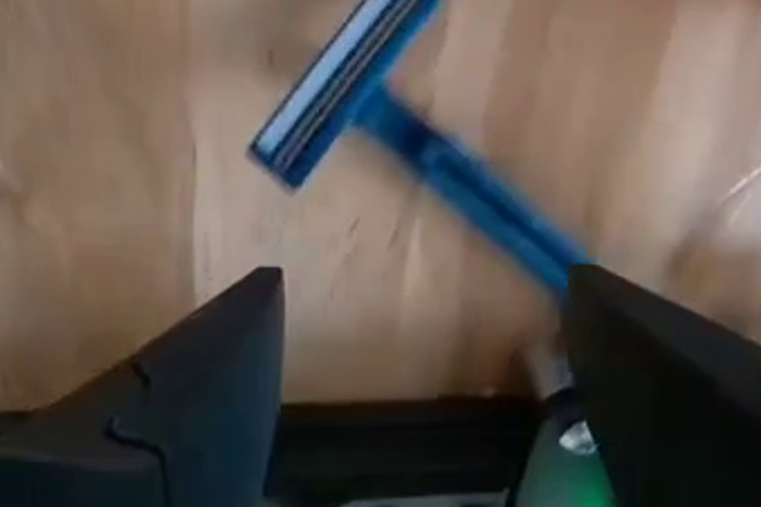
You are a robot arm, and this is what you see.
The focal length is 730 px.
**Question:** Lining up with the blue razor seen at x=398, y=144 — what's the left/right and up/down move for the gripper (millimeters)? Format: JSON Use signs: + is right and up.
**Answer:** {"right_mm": -5, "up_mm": 12}

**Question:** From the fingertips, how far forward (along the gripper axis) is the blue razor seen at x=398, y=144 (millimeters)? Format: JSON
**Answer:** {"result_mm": 33}

